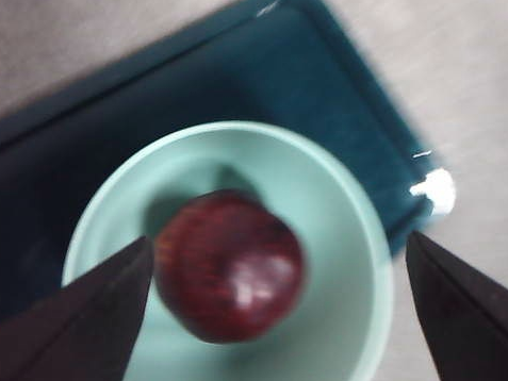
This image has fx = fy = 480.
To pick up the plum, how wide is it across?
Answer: about 2.3 inches
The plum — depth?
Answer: about 7.0 inches
